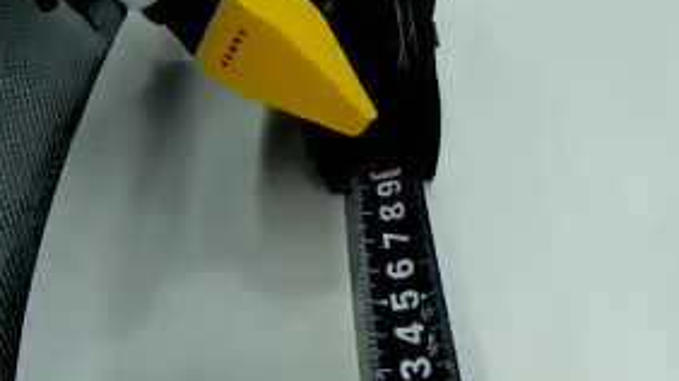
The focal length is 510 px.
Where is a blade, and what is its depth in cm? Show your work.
Pixel: (403, 300)
Edges: (358, 337), (446, 319)
Size in pixels = √((446 − 358)² + (337 − 319)²) = 90 px
Actual size ≈ 2.3 cm
Distance from the camera = focal length × actual size ÷ size in pixels = 510 × 2.3 ÷ 90 = 13.0 cm
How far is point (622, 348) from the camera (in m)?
0.14
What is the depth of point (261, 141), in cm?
19.6
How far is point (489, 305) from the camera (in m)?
0.15
